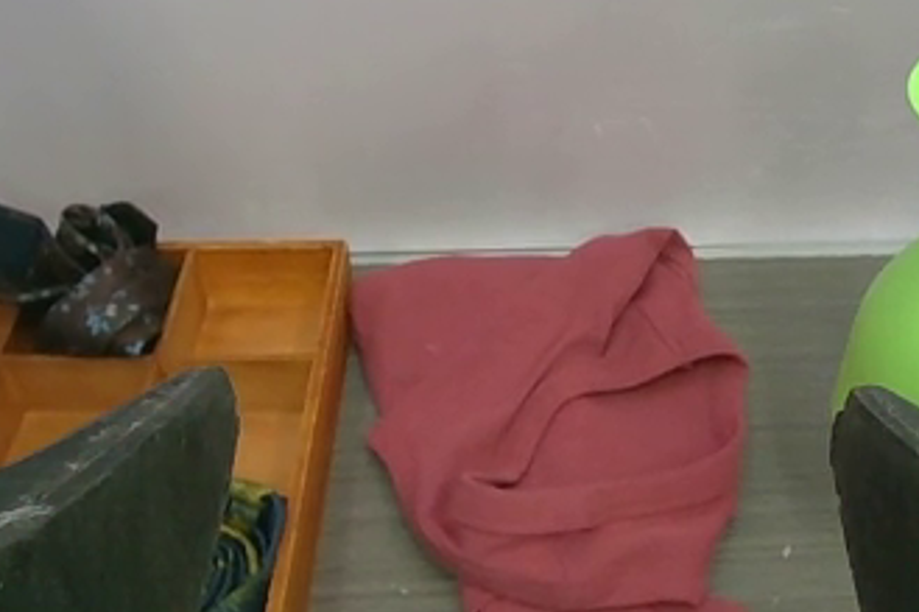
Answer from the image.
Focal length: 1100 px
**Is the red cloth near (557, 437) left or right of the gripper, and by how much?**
Right 0.6 centimeters

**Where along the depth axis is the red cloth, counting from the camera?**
Around 55.1 centimeters

